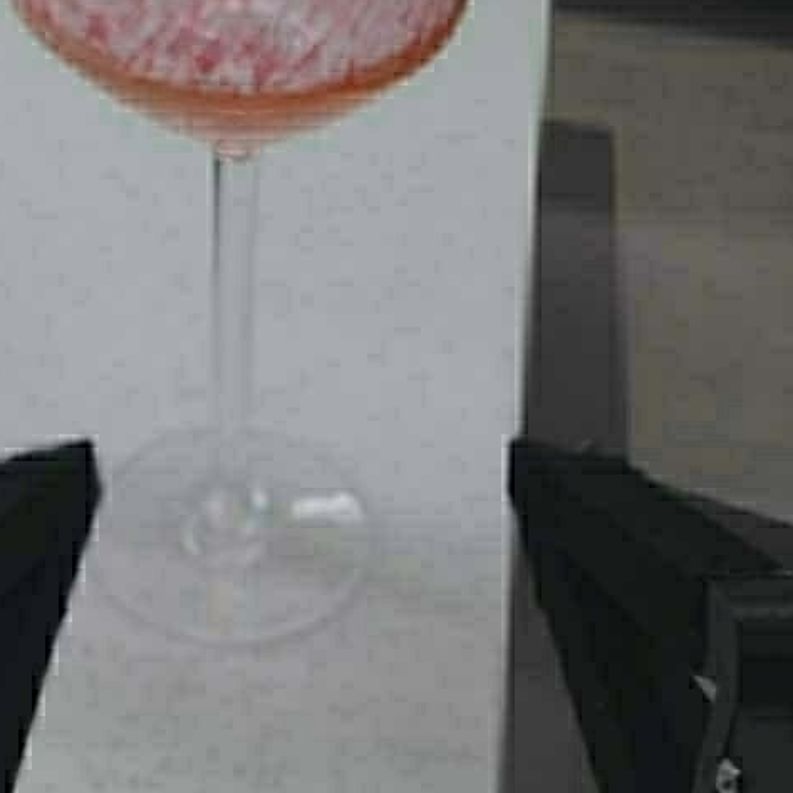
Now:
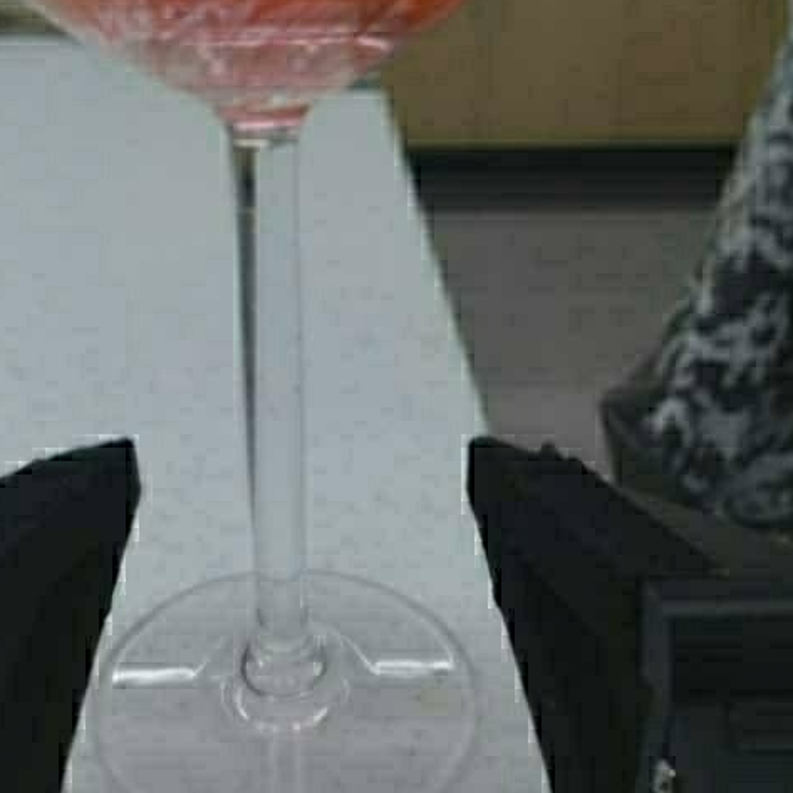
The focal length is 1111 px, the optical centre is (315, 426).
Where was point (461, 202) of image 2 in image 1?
[658, 18]
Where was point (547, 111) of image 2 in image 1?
out of view
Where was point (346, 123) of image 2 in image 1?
out of view
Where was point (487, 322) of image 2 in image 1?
[651, 149]
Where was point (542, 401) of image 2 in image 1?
[685, 237]
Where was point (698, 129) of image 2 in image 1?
out of view
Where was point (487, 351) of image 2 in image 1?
[644, 178]
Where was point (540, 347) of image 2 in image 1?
[698, 184]
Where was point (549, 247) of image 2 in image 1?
[736, 81]
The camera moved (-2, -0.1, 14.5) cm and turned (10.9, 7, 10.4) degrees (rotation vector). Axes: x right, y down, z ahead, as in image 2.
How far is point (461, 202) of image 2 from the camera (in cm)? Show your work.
Match in image 1: (658, 18)
Lens distortion: small
With the camera's turn undone = (658, 18) rotated by (-10.9, -7, -10.4) degrees = (447, 213)
Shift in x = 447 − 461 = -14 px
Pixels from centre = 447 − 315 = 132 px
Depth = (focal length × move right − pixels from centre × move ahead) / shift = (1111 × (-2) − 132 × 14.5) / (-14) = (-2222 − 1914) / (-14) = -4136 / (-14) = 295.4 cm
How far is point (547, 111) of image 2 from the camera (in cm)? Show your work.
Match in image 1: out of view, so can't triangulate
Estimated depth ≈ 316.2 cm
